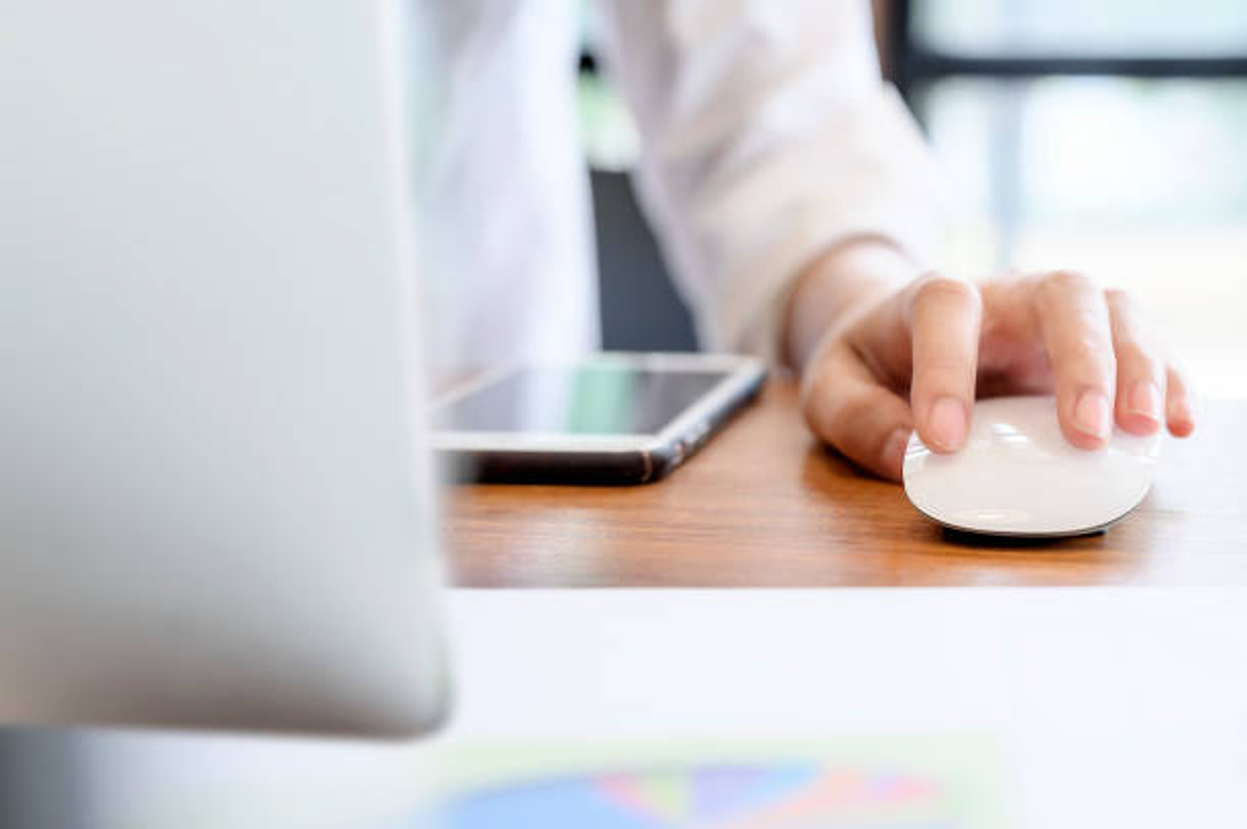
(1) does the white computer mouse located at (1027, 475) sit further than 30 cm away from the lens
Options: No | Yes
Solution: Yes
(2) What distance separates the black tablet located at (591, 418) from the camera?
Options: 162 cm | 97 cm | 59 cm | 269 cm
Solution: 59 cm
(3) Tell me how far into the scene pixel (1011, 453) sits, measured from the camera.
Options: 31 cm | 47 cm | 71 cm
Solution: 47 cm
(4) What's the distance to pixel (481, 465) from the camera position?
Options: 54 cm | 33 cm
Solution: 54 cm
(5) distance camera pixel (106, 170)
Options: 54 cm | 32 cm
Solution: 32 cm
